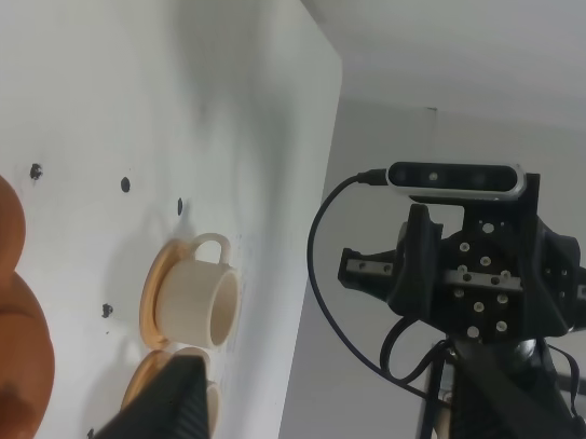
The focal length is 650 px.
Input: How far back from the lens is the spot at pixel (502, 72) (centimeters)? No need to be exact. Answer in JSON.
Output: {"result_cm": 72}
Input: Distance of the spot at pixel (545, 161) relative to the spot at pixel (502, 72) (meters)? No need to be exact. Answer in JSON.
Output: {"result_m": 0.19}
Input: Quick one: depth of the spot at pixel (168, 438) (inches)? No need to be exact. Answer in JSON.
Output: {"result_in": 4}
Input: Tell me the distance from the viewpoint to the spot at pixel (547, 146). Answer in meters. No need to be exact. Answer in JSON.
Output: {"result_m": 0.85}
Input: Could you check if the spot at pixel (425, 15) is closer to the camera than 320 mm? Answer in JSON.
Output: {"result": false}
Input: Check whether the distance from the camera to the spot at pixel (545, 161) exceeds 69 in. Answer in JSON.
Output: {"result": false}
